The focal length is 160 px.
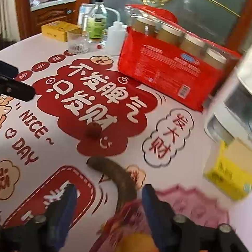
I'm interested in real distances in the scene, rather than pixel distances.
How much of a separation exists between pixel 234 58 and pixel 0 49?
5.696 ft

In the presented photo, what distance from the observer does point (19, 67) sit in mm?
438

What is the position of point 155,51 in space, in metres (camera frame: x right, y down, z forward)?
(0.081, -0.198, 0.391)

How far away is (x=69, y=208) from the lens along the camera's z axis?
0.277ft

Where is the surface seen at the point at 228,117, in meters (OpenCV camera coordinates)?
(0.246, -0.029, 0.327)

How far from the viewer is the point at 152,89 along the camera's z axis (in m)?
0.482

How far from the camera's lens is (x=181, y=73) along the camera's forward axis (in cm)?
40.2

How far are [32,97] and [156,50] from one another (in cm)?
33.9

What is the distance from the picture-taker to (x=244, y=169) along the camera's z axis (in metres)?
0.293

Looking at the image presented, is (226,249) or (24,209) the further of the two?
(24,209)

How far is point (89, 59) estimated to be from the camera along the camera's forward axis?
0.515 metres

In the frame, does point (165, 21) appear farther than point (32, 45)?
No

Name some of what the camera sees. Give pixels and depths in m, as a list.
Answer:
- pink scalloped fruit plate (195, 204): 0.242 m

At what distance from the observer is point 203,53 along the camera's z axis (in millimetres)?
360

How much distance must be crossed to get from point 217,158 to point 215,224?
14.4 centimetres

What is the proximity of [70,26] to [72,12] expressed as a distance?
1.133 m

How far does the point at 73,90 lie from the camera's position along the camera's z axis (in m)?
0.411

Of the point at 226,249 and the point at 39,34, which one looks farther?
the point at 39,34
